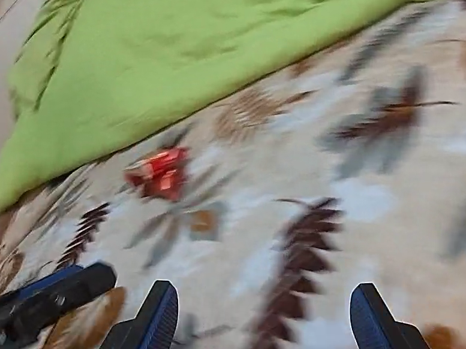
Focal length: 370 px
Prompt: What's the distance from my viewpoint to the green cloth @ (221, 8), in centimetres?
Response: about 64.0 cm

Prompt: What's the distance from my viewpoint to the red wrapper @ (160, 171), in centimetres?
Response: about 47.0 cm

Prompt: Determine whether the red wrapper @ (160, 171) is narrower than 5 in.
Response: yes

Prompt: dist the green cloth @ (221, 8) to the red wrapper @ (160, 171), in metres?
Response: about 0.372 m

